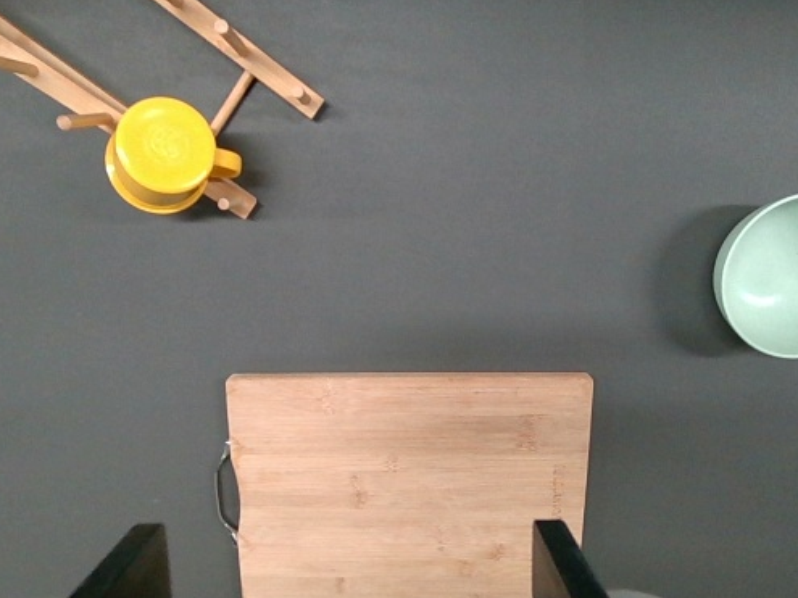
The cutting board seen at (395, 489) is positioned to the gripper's right.
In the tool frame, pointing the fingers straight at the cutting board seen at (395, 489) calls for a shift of 1.3 cm to the right and 12.8 cm down.
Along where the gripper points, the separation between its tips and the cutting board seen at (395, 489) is 41.3 cm.
